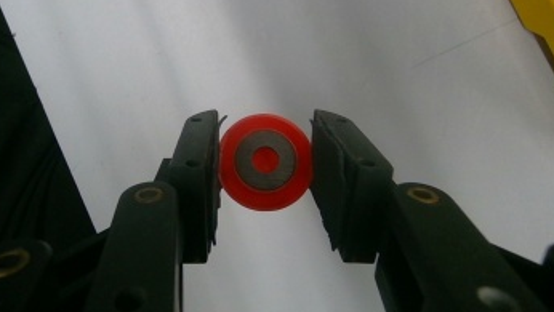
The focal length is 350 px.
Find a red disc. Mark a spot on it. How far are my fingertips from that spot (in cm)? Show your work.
Where the fingertips would meet: pixel (265, 151), depth ≈ 11.2 cm
Red disc: pixel (258, 127), depth ≈ 8.7 cm
Forward = object depth − fingertip depth = 8.7 − 11.2 = -2.5 cm
Right of the fingertips ≈ -0.4 cm
Down from the fingertips ≈ -0.7 cm
Total distance = √(forward² + right² + down²) = √((-2.5)² + (-0.4)² + (-0.7)²) = 2.6 cm
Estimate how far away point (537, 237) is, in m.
0.195
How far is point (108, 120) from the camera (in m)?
0.211
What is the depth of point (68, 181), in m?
0.283
